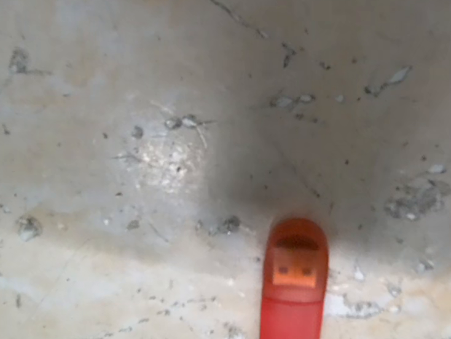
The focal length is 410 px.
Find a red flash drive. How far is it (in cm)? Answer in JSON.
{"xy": [291, 293], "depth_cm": 10.9}
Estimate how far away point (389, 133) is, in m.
0.10
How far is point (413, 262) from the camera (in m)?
0.11
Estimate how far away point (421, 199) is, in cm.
10.7
